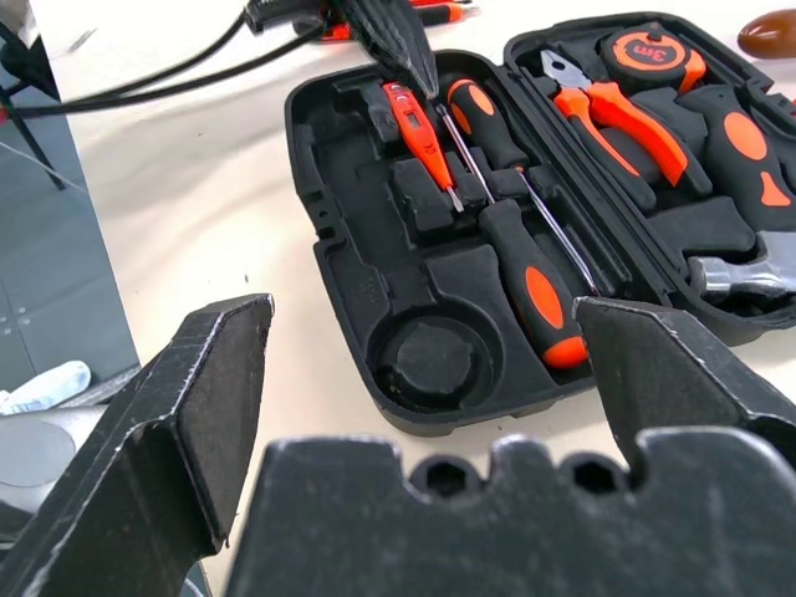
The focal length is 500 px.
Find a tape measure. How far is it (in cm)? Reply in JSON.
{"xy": [644, 56], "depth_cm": 32.1}
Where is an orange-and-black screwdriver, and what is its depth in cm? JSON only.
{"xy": [416, 127], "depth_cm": 29.1}
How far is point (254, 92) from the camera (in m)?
0.361
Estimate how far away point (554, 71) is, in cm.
32.1
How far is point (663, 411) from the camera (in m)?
0.073
